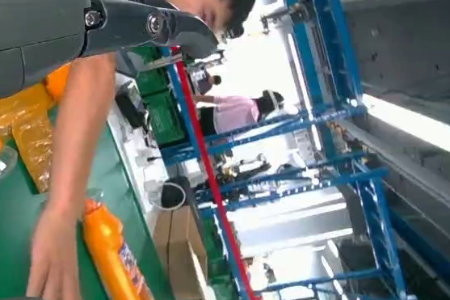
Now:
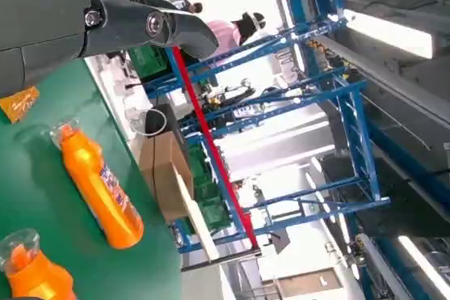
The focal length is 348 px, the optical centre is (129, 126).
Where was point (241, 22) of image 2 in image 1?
[260, 99]
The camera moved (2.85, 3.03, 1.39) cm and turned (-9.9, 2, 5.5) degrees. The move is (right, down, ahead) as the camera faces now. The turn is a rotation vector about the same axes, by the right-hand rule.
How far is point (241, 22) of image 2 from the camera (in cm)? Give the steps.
In image 1: (260, 99)
Lens distortion: small
Without the rotation = (260, 99) rotated by (9.9, -2, -5.5) degrees = (244, 26)
Parallax in y = 26 − 22 = 4 px, too small to triangulate
Depth ≈ 270.7 cm
